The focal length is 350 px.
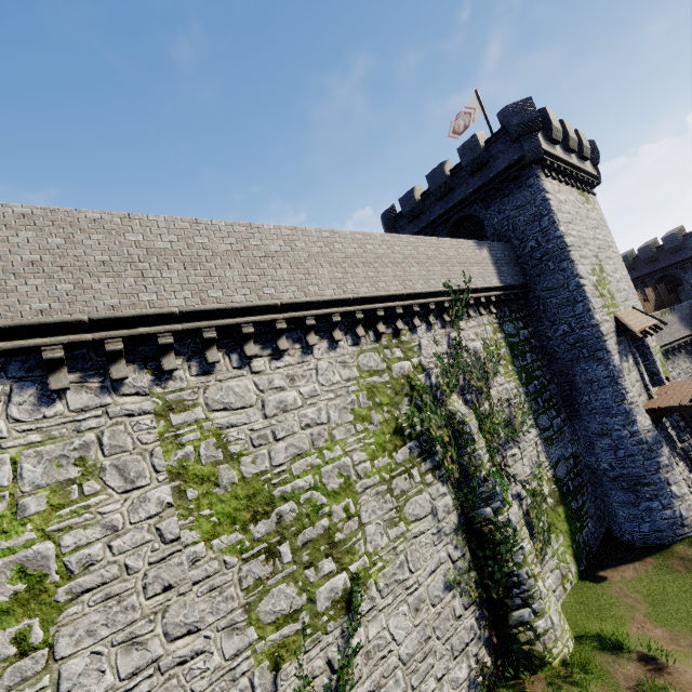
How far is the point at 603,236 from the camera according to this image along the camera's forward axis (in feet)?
74.5

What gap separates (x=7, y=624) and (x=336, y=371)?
835 cm

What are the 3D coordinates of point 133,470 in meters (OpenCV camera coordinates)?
(-4.44, 2.61, 7.23)

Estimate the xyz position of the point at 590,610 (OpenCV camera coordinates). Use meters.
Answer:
(9.73, 10.51, 13.75)

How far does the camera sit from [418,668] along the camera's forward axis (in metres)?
9.74

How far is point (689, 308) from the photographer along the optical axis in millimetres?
30016

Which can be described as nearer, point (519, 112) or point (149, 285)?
point (149, 285)

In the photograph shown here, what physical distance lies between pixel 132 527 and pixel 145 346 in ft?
12.4

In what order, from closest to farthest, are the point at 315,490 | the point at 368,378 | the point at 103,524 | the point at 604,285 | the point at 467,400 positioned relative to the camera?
1. the point at 103,524
2. the point at 315,490
3. the point at 368,378
4. the point at 467,400
5. the point at 604,285

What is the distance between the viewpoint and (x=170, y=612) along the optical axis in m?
6.93

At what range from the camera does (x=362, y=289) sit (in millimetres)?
11930

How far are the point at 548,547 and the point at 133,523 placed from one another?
16.0m

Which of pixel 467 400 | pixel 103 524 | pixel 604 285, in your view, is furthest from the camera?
pixel 604 285

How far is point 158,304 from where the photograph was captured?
7.95 m

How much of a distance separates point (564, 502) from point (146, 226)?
20.2 m

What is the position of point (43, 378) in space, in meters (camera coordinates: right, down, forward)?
(-5.94, 0.65, 6.80)

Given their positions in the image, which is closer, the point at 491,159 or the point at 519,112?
the point at 519,112

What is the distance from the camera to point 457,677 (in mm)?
10406

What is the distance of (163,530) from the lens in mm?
7242

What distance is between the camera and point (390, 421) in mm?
11672

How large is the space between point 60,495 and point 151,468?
1.53 m

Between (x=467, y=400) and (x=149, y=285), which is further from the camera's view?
(x=467, y=400)

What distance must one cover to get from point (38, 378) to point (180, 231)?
4.42 metres
